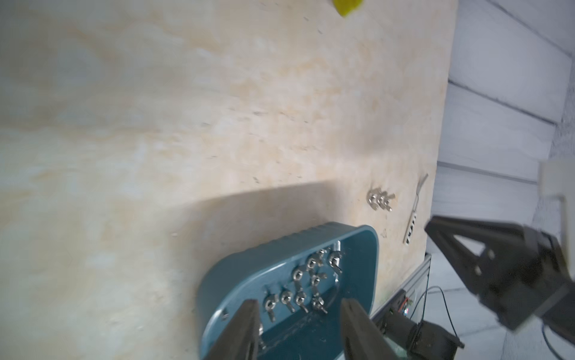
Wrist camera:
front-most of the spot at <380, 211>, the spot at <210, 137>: The spot at <210, 137>.
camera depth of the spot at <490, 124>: 52.0 cm.
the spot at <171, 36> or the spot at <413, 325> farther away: The spot at <413, 325>.
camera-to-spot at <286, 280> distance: 26.8 cm.
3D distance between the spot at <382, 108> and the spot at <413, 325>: 44.1 cm.
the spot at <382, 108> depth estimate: 35.7 cm.
